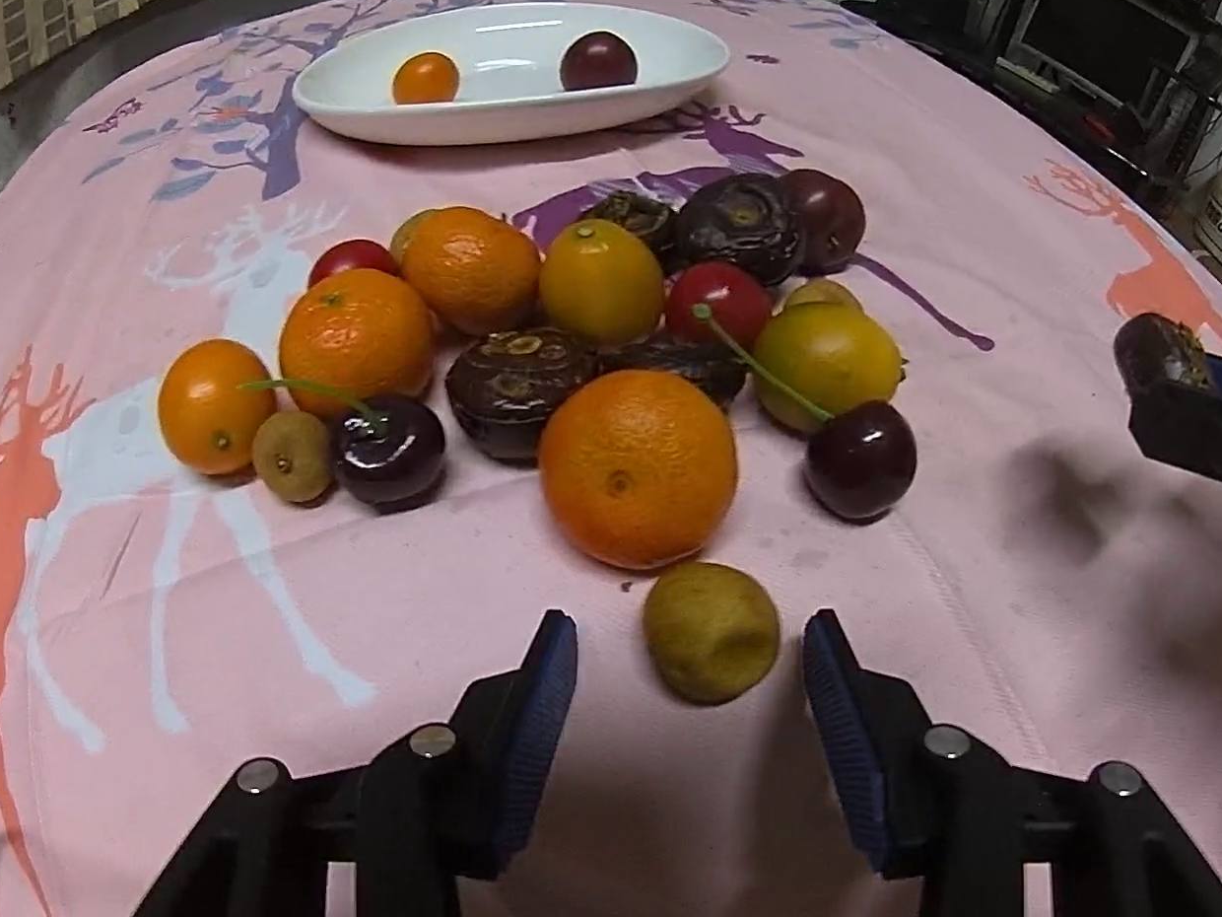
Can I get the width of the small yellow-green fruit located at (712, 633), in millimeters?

27 mm.

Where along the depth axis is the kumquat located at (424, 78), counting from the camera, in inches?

9.1 in.

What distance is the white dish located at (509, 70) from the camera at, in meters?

0.313 m.

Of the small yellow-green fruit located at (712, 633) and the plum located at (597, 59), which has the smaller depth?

The small yellow-green fruit.

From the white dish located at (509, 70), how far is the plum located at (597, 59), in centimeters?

10.2 cm.

